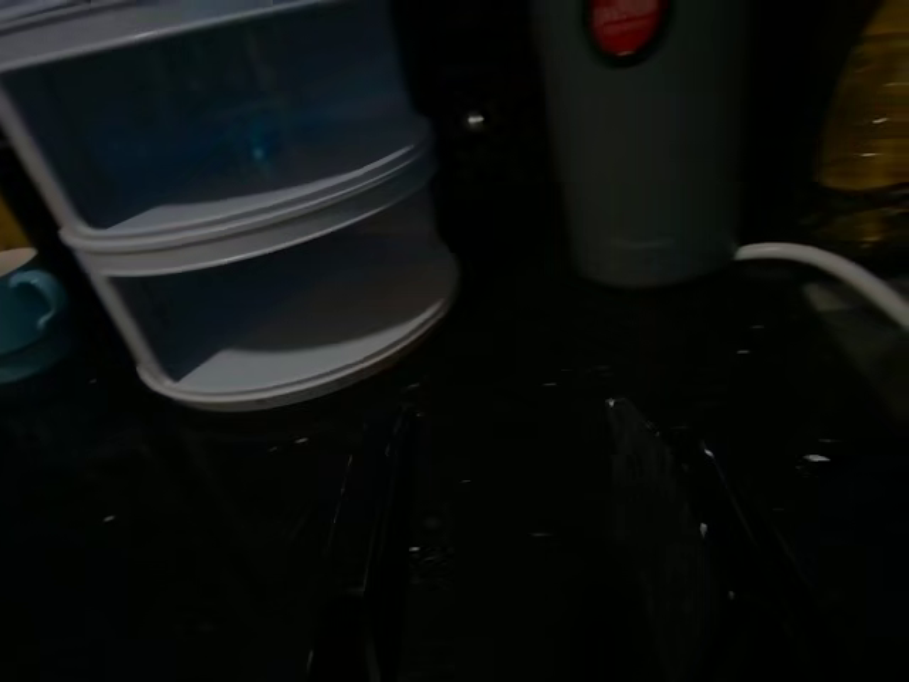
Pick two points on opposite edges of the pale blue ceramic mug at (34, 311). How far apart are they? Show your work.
True size ≈ 9.1 cm
Edge pixels: (34, 250), (34, 372)
Apparent size = 372 - 250 = 122 px
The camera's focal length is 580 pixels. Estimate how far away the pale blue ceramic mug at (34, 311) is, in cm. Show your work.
Depth = focal length · true size / apparent size = 580 · 9.1 / 122 = 43.3 cm
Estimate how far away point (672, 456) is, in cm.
8.4
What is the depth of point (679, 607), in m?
0.07
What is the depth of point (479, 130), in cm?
51.4
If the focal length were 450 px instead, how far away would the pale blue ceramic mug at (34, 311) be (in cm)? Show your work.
Depth = focal length · true size / apparent size = 450 · 9.1 / 122 = 33.6 cm
